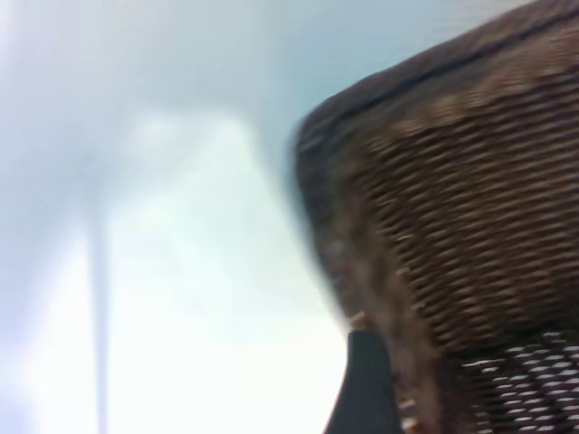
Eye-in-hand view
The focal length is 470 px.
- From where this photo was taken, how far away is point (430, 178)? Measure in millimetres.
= 296
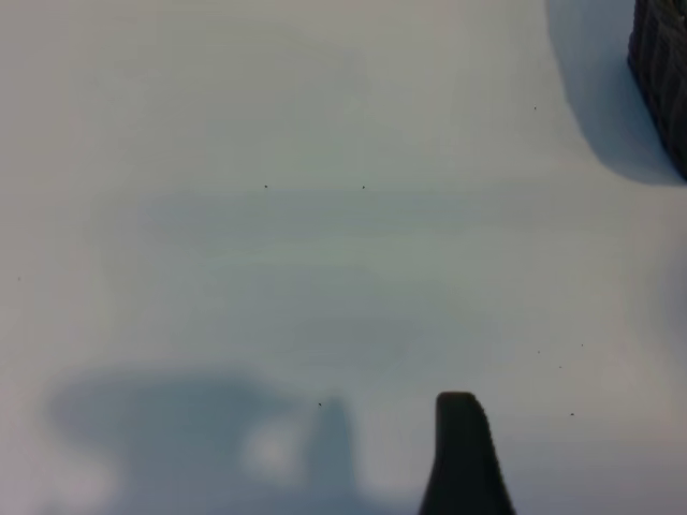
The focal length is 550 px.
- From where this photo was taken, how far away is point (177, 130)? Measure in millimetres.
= 406
